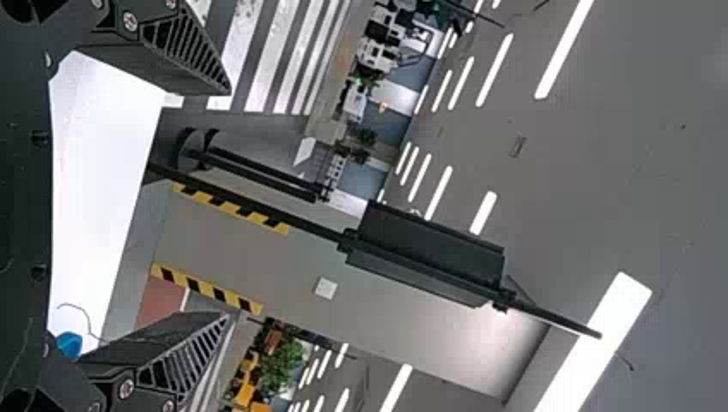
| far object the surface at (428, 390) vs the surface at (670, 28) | surface at (428, 390) |
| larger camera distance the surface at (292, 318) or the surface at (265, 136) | surface at (265, 136) |
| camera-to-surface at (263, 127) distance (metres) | 3.71 |
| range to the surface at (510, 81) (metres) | 5.15 |
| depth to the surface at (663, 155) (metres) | 2.14 |
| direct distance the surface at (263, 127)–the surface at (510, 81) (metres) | 3.49 |
